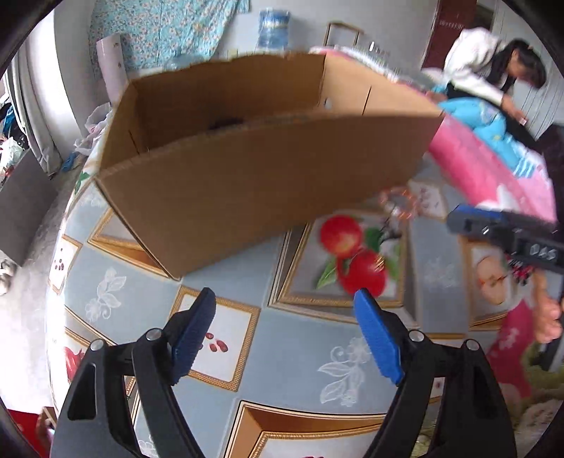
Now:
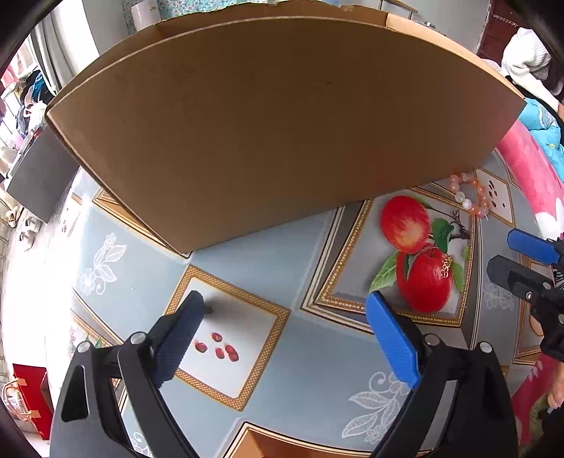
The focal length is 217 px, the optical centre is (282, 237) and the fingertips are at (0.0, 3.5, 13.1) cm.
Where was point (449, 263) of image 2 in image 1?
[382, 260]
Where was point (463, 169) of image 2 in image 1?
[394, 182]
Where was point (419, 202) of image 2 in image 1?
[352, 218]
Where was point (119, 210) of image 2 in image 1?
[115, 249]
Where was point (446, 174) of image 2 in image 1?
[377, 191]
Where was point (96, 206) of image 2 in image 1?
[92, 246]
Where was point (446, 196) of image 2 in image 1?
[375, 210]
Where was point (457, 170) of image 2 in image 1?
[388, 184]
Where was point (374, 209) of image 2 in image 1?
[315, 229]
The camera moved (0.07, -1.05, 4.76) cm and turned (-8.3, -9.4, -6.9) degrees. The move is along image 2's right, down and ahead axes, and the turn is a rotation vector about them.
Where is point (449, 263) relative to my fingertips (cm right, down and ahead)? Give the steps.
In image 1: (382, 260)
Lens distortion: too large to triangulate
Estimated depth ≈ 11.9 cm
Right of the camera ≈ 11.7 cm
Down from the camera ≈ 1.8 cm
From the fingertips = (right, down, depth) - fingertips = (11.7, 1.8, 11.9) - (0.0, 3.5, 13.1) = (11.7, -1.7, -1.2) cm
Between the fingers? no
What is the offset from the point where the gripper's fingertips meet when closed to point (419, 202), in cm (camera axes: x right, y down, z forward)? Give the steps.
In image 1: (352, 218)
Lens distortion: too large to triangulate
Estimated depth ≈ 13.9 cm
Right of the camera ≈ 10.3 cm
Down from the camera ≈ -2.7 cm
From the fingertips = (right, down, depth) - fingertips = (10.3, -2.7, 13.9) - (0.0, 3.5, 13.1) = (10.3, -6.2, 0.8) cm
Between the fingers? no
